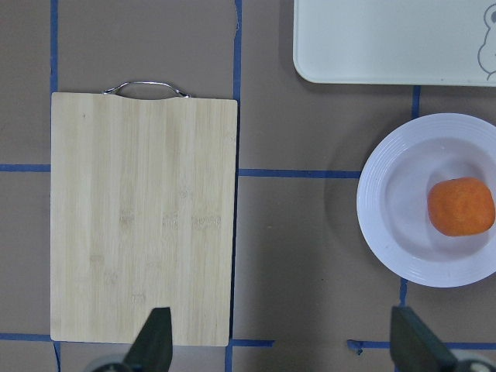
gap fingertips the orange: 366 millimeters.
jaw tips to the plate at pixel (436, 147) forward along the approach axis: 318 millimeters.
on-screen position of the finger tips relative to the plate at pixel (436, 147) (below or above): Below.
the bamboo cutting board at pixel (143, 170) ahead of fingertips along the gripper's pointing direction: 312 millimeters.
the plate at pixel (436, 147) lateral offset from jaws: 227 millimeters to the right.
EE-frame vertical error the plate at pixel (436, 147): 74 millimeters up.
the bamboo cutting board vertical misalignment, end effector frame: 45 millimeters up.
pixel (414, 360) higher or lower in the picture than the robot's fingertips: Lower.
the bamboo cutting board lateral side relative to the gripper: Left.
